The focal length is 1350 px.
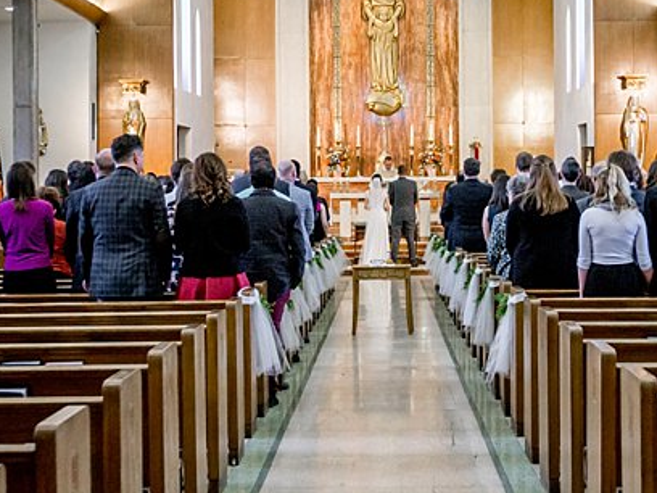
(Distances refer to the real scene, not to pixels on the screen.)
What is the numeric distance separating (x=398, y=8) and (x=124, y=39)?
5326mm

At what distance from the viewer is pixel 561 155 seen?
23261 millimetres

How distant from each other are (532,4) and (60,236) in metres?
17.0

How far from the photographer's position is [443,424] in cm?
697

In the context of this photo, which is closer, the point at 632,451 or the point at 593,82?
the point at 632,451

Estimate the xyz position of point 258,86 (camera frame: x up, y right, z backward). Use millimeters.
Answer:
(2828, -1230, -23801)

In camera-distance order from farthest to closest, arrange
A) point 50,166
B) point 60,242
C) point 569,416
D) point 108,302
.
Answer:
point 50,166, point 60,242, point 108,302, point 569,416

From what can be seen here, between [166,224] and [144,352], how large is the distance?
2.07m

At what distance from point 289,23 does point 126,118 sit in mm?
4626

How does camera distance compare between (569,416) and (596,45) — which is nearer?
(569,416)

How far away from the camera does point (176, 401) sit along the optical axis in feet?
15.3

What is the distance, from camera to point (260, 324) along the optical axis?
23.7 ft

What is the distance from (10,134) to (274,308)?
47.7ft

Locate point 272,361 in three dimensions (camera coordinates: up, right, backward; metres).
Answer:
(-0.63, -0.30, -7.43)

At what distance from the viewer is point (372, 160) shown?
76.8ft

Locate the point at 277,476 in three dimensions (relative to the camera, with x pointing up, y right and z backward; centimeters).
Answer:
(-98, -22, -588)

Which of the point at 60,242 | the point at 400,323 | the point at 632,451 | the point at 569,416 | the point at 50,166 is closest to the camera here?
the point at 632,451

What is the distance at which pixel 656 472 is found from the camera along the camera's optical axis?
3552 millimetres

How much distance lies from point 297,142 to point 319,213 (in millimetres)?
9513

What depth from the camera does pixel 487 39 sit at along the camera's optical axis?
2331 centimetres

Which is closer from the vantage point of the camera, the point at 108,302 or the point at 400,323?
the point at 108,302

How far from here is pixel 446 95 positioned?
76.5ft

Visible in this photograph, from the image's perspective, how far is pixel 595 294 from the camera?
6.54 metres
